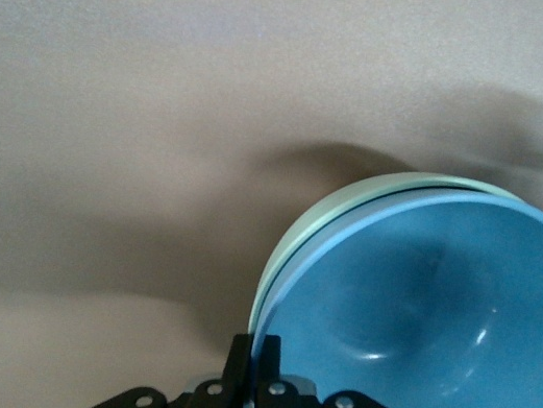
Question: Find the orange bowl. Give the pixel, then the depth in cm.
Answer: not in this picture

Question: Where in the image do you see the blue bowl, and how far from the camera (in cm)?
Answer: 436,332, 19.6 cm

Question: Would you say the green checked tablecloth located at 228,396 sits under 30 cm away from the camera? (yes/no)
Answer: green checked tablecloth not found

